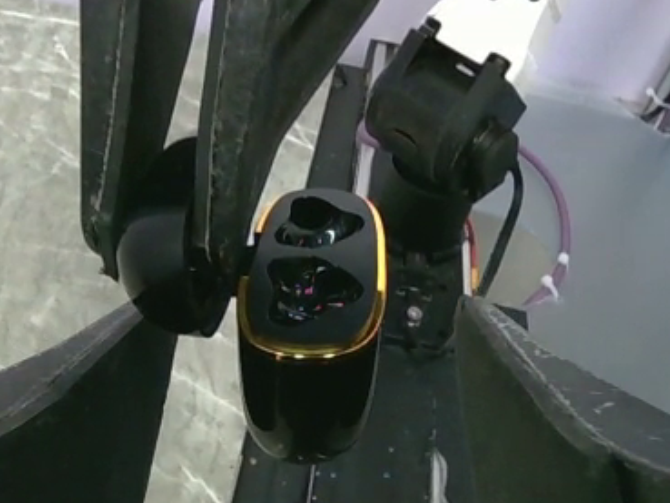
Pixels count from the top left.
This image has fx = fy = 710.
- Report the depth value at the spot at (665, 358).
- 46.9 cm
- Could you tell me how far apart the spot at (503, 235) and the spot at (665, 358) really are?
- 13.4 cm
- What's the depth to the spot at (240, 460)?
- 36.7 cm
